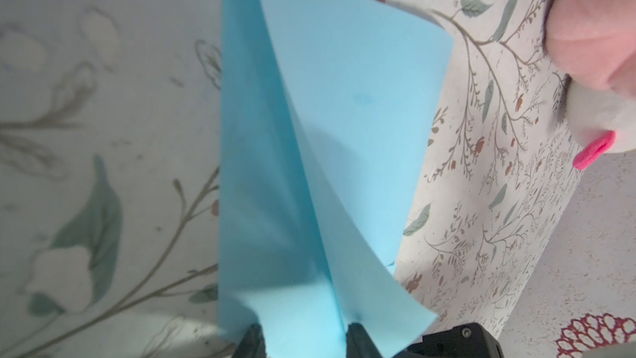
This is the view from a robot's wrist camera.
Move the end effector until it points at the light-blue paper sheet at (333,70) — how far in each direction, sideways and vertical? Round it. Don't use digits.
One centimetre right; eight centimetres up.
